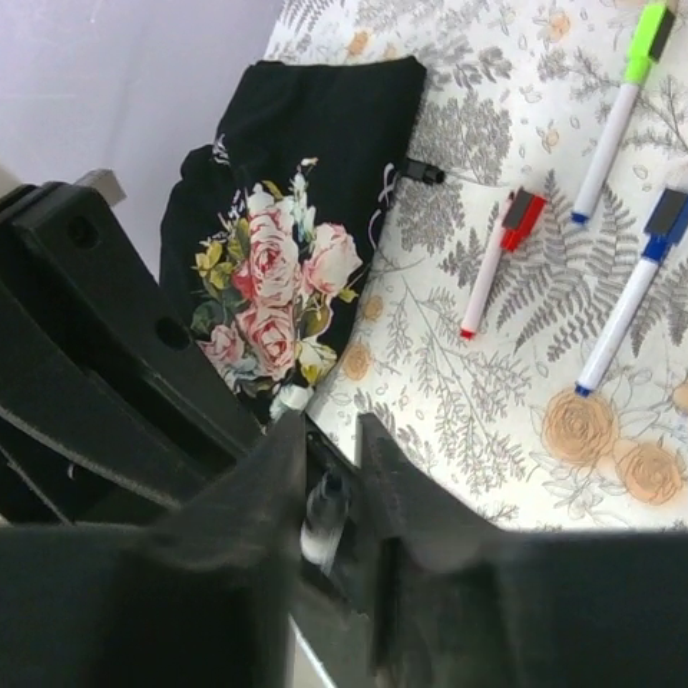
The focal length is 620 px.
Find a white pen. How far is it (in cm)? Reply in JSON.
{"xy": [671, 215], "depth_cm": 27.9}
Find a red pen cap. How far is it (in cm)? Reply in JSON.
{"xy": [528, 204], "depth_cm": 33.8}
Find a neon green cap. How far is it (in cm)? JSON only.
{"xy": [642, 46], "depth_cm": 29.8}
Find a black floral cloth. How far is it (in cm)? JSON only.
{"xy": [280, 201], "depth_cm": 48.9}
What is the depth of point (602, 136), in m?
0.313
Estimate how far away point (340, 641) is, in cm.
41.9
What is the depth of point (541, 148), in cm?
35.0
